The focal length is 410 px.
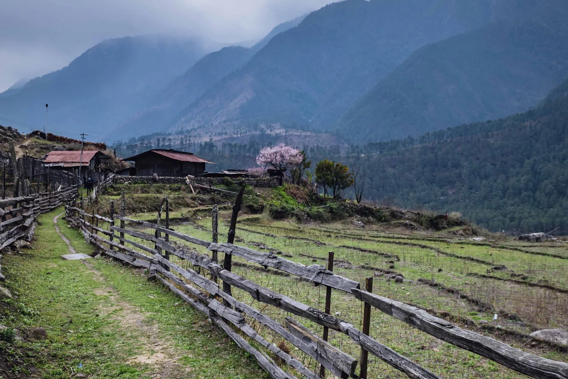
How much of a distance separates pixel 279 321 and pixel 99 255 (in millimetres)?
9557

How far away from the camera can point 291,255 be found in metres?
18.3

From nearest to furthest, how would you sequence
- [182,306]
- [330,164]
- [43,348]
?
[43,348], [182,306], [330,164]

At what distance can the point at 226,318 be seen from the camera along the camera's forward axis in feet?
24.4

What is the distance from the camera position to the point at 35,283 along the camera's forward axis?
9966 millimetres

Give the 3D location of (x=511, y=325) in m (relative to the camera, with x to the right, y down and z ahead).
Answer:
(5.72, 3.41, 9.80)

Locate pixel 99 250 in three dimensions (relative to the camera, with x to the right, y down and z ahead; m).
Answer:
(-6.97, 2.37, 15.97)

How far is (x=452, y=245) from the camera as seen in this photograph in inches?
1055

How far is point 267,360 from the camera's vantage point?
604cm

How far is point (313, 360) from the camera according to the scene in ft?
21.0

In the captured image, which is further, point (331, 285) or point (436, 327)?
point (331, 285)

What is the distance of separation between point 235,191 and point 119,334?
37269mm

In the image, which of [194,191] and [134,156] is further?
[134,156]

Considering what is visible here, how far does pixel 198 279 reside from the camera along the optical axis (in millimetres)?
8801

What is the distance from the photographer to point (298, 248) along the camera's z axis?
21437 mm

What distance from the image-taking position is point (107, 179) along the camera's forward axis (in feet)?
140

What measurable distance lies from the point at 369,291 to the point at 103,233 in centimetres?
1494

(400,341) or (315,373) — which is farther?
(400,341)

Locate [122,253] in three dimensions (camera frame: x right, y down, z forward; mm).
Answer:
(-5492, 2206, 14296)

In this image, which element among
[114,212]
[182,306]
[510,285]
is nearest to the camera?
[182,306]

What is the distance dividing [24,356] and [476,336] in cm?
598

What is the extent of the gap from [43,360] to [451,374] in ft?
21.1

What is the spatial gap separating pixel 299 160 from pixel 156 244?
52.3m
